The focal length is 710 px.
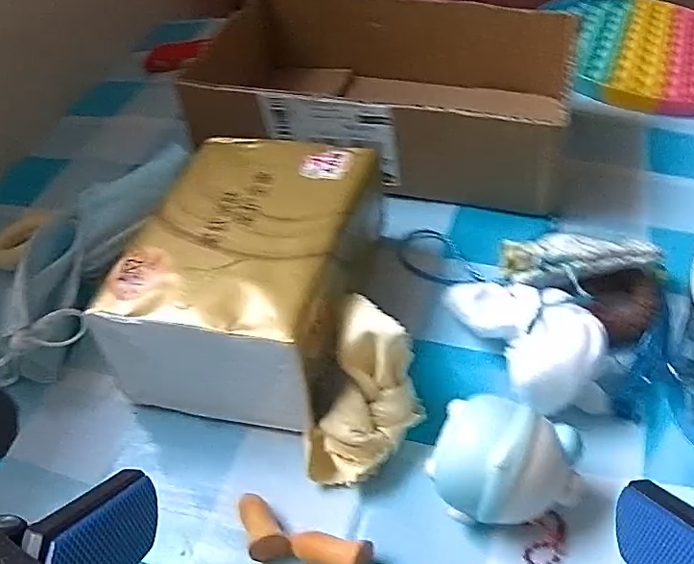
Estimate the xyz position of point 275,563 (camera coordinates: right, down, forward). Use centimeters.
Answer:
(-2.8, 10.7, 25.7)

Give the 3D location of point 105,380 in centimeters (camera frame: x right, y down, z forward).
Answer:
(-11.9, 4.7, 33.4)

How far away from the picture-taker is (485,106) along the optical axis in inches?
18.42

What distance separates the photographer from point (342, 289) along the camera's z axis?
0.31 m

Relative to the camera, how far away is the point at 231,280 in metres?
0.28

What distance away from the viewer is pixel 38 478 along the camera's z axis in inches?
11.59

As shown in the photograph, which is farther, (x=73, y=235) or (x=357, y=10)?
(x=357, y=10)

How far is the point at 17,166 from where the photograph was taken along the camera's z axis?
49.4cm

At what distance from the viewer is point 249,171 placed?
0.34 meters

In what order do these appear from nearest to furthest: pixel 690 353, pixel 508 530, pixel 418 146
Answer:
pixel 508 530, pixel 690 353, pixel 418 146

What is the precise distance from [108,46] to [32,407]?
14.88 inches

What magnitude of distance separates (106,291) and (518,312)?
175mm

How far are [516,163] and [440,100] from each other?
0.13 m

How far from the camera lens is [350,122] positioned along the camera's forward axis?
1.262ft

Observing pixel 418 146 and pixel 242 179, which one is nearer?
pixel 242 179

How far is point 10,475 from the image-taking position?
29.7cm

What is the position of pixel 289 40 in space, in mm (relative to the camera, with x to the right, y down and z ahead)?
(-44, -178, 509)

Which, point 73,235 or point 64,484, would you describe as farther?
point 73,235

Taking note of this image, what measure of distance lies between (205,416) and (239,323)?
0.07m

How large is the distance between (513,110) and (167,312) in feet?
0.95

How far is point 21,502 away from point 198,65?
0.27m

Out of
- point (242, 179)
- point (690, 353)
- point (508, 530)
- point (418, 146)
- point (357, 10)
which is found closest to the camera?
point (508, 530)

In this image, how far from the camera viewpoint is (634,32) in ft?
1.76
